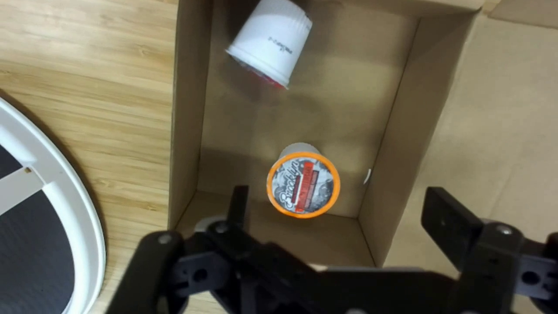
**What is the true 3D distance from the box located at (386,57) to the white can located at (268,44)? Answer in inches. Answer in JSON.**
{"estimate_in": 3.8}

